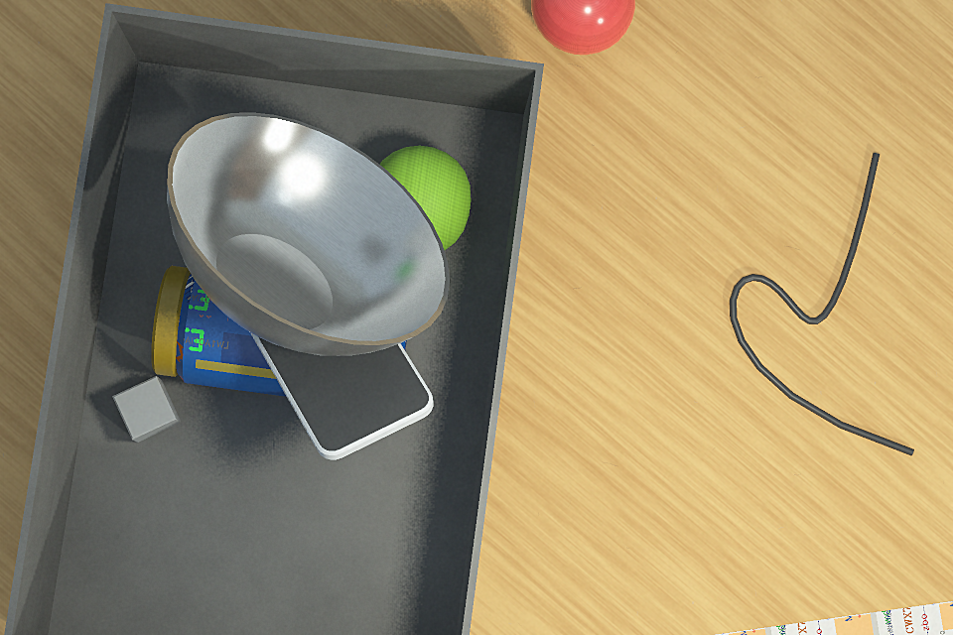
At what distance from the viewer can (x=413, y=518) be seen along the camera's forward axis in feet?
4.056

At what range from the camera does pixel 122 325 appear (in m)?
1.244

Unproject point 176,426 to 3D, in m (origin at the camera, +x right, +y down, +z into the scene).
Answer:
(-0.190, 0.069, 1.238)

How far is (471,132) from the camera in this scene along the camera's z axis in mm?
1268

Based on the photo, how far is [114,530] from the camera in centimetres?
122.8

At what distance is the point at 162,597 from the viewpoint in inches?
48.20

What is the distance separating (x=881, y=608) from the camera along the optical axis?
124.3 centimetres

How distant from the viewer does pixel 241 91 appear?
126.6 centimetres

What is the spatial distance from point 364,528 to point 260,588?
0.247 ft

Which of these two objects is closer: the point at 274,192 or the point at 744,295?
the point at 274,192

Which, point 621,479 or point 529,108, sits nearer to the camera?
point 529,108

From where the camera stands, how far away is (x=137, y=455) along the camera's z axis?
123.5cm

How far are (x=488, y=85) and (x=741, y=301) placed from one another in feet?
0.713

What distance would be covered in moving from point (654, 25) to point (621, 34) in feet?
0.165

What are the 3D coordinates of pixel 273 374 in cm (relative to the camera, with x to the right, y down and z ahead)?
(-12.2, 3.4, 118.2)

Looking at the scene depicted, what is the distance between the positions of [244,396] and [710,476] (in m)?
0.301
